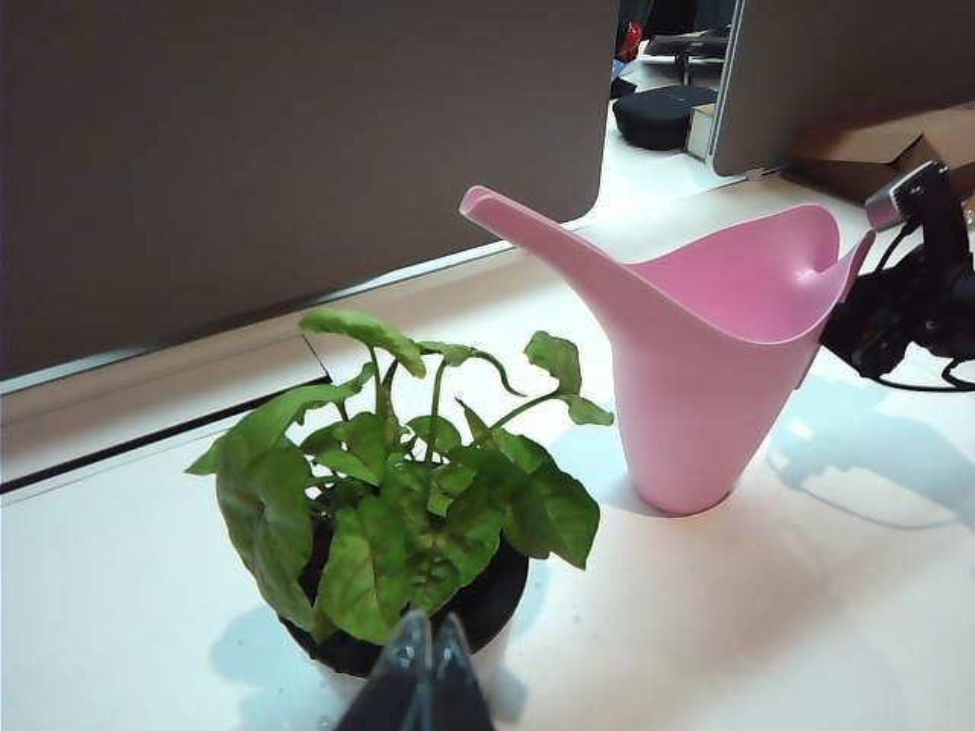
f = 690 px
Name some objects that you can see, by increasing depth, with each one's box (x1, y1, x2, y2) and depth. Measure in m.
- green potted plant: [187, 308, 612, 676]; 0.287 m
- gray divider panel: [0, 0, 615, 379]; 0.625 m
- cardboard box: [789, 108, 975, 203]; 0.949 m
- cardboard box: [686, 104, 714, 161]; 1.080 m

